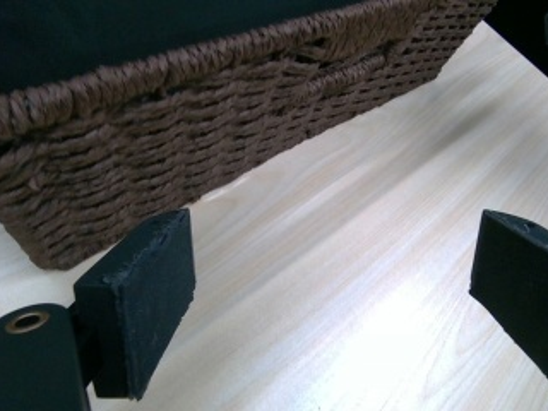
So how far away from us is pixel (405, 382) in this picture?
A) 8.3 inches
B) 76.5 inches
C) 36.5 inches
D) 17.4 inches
A)

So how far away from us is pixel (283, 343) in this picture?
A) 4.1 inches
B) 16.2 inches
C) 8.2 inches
C)

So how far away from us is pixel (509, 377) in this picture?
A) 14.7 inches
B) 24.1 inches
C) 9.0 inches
C)

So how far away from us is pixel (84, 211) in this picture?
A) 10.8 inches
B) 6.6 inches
B)

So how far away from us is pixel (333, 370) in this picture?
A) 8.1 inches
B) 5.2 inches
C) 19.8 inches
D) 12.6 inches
A)

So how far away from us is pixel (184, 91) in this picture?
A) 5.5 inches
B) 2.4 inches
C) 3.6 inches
A)

